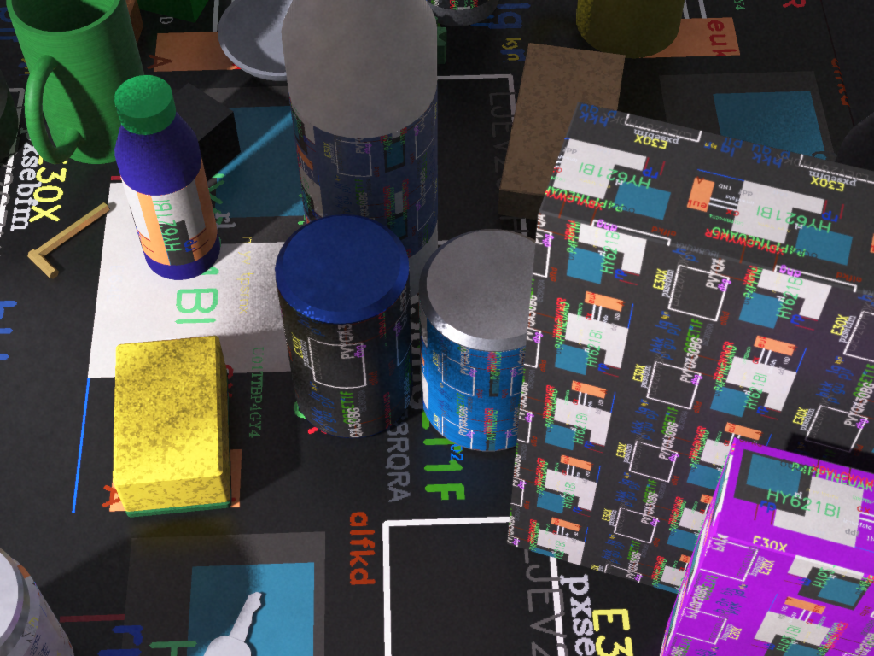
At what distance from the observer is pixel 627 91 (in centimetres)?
91.4

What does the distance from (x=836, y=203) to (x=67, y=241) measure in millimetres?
503

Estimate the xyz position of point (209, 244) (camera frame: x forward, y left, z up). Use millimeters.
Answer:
(823, 133, 49)

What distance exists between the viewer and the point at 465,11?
0.936 metres

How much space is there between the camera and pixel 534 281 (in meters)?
0.538

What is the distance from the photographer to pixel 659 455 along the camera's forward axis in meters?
0.616

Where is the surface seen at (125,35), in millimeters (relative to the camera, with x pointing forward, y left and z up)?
(821, 182, 171)

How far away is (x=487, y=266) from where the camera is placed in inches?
27.65

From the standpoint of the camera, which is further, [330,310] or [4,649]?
[330,310]

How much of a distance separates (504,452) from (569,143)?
0.284 metres

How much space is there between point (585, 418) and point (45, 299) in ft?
1.210

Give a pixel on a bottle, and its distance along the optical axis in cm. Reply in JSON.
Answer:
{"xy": [165, 180], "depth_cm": 75.7}

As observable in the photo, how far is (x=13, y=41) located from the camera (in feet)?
3.085

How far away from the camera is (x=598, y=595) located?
0.724 m

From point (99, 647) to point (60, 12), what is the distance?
385 millimetres

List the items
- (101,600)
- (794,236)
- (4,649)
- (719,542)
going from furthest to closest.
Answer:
(101,600)
(4,649)
(719,542)
(794,236)

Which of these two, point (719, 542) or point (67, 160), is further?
point (67, 160)

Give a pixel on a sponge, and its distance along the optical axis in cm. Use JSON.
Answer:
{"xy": [171, 426], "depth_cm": 73.3}

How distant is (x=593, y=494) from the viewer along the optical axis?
0.664 m
